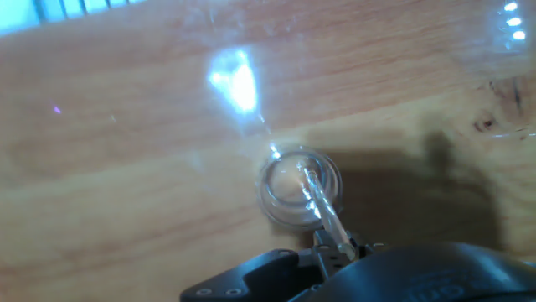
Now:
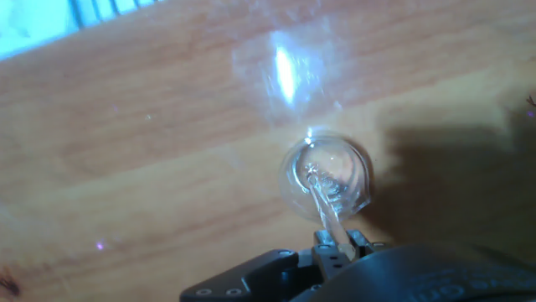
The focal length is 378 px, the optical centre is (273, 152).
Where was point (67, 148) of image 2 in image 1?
[17, 147]
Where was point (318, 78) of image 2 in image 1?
[290, 92]
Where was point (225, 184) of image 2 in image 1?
[191, 192]
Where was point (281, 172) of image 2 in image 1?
[251, 182]
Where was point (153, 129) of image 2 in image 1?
[117, 132]
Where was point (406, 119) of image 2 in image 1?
[370, 136]
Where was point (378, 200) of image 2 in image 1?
[341, 211]
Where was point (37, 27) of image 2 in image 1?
out of view
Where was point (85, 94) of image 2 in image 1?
[43, 91]
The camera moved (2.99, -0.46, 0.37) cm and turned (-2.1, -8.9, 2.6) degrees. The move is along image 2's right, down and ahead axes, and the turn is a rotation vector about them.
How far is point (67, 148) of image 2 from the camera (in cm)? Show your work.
Same point in image 1: (17, 147)
Lens distortion: small
Corrected for the turn = (17, 147) rotated by (2.1, 8.9, -2.6) degrees = (95, 144)
Shift in x = 95 - 67 = 28 px
Pixels from centre = 95 - 273 = -178 px
Depth = (focal length * move right - pixels from centre * move ahead) / shift = (378 * 2.99 - (-178) * 0.37) / 28 = (1130.22 - (-65.86)) / 28 = 1196.08 / 28 = 42.7 cm
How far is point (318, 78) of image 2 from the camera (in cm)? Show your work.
Same point in image 1: (290, 92)
Lens distortion: small
Corrected for the turn = (290, 92) rotated by (2.1, 8.9, -2.6) degrees = (347, 74)
Shift in x = 347 - 318 = 29 px
Pixels from centre = 347 - 273 = 74 px
Depth = (focal length * move right - pixels from centre * move ahead) / shift = (378 * 2.99 - 74 * 0.37) / 29 = (1130.22 - 27.38) / 29 = 1102.84 / 29 = 38.0 cm
